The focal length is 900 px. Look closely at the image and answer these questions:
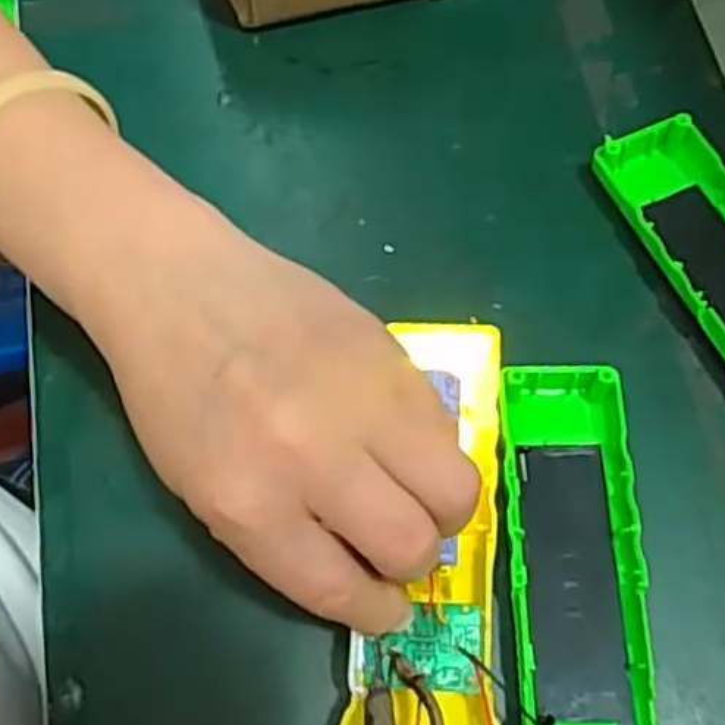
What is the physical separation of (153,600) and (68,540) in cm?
3.7

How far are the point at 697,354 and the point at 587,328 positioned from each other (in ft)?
0.137

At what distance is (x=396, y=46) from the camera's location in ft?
1.304

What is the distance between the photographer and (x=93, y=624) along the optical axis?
12.24 inches

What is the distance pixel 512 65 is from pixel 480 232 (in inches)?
3.31

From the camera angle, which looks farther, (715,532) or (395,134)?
(395,134)

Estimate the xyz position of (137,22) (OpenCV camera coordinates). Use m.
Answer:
(-0.100, -0.152, 0.401)

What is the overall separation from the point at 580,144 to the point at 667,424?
0.125m

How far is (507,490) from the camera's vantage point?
30.2 cm

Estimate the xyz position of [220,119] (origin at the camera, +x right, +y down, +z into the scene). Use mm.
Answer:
(-61, -104, 387)

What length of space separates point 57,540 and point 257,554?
123mm

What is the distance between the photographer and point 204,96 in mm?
391

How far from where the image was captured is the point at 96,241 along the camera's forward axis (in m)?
0.255

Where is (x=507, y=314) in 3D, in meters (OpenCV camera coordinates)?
(0.055, -0.018, 0.345)

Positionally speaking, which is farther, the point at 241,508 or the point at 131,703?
the point at 131,703

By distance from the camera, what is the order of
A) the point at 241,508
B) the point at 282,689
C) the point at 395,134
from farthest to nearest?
the point at 395,134
the point at 282,689
the point at 241,508

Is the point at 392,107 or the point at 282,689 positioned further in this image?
the point at 392,107

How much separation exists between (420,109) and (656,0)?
120 mm

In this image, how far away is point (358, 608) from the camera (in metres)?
0.244

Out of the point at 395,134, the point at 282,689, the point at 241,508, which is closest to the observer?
the point at 241,508

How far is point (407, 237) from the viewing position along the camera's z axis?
36.1cm

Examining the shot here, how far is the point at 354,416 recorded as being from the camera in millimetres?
224

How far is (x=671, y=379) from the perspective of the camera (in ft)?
1.085
